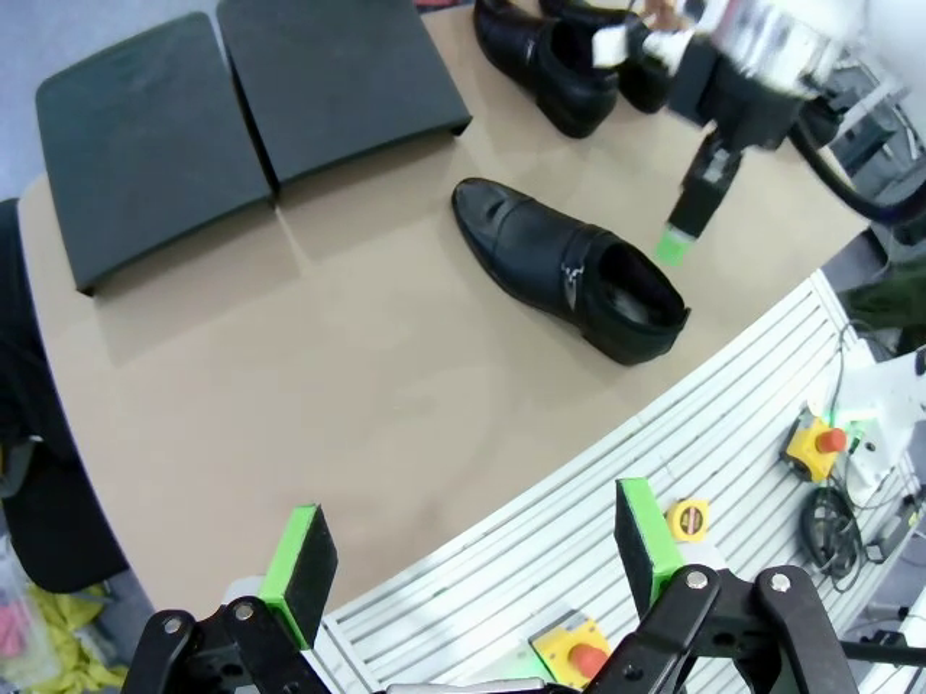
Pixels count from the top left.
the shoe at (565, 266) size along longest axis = 0.27 meters
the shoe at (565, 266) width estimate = 0.10 meters
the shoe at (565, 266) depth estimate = 0.48 meters
